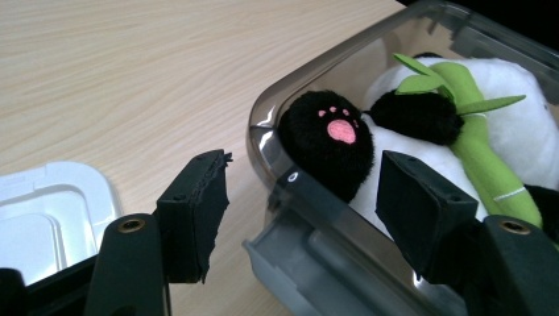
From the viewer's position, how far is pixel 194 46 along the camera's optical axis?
34.7cm

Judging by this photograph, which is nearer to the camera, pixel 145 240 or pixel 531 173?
pixel 145 240

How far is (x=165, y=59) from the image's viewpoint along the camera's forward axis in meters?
0.323

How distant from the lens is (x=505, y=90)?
167mm

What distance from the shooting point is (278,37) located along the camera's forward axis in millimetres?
394

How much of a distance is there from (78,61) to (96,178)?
0.537 ft

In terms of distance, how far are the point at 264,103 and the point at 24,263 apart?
18.2 centimetres

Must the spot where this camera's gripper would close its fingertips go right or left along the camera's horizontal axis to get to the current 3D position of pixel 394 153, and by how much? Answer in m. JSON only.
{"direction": "right", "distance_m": 0.029}

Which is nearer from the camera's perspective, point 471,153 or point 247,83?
point 471,153

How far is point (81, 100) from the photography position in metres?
0.267

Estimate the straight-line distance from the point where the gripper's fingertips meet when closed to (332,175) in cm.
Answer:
1.6

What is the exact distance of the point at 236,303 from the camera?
7.46 inches

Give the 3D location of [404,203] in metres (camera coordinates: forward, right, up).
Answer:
(0.083, 0.036, -0.013)

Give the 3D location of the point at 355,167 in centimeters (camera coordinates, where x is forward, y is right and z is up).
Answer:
(12.6, 3.3, -0.4)

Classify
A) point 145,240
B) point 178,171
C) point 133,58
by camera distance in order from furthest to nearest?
point 133,58, point 178,171, point 145,240

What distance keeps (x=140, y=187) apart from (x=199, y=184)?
0.570 feet

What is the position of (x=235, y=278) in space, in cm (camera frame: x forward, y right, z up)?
(19.9, -3.1, -8.4)

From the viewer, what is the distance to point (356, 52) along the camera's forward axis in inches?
6.18

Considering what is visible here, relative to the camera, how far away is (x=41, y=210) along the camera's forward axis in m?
0.196

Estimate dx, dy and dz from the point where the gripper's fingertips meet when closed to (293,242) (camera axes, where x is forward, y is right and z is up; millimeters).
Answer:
(0, -4, -26)

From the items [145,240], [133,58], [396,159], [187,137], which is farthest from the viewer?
[133,58]

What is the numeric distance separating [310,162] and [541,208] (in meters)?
0.113

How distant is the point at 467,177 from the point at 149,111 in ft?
0.857

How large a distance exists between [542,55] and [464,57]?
0.050m

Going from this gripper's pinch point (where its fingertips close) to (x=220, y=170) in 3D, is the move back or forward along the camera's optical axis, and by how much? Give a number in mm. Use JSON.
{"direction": "back", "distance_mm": 23}

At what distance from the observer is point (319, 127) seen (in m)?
0.124

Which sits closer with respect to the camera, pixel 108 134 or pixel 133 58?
pixel 108 134
